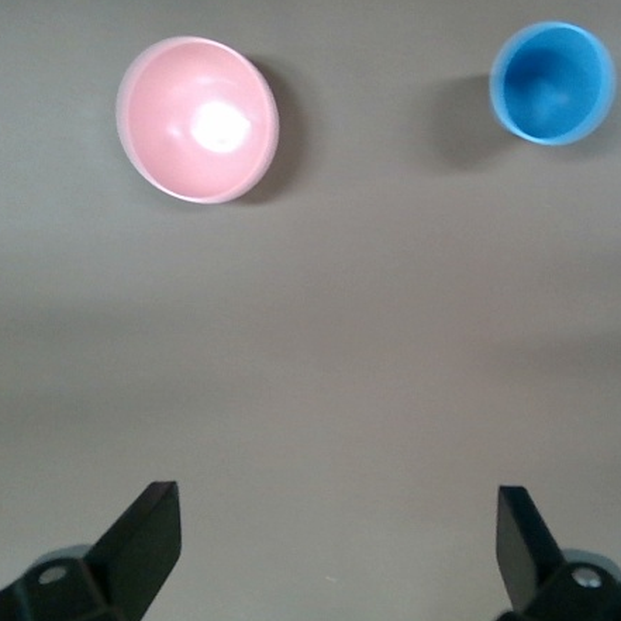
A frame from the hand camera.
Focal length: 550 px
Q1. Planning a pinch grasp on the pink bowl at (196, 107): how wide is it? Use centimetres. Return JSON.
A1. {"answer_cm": 13.9}

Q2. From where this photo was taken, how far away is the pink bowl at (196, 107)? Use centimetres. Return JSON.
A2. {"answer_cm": 50.5}

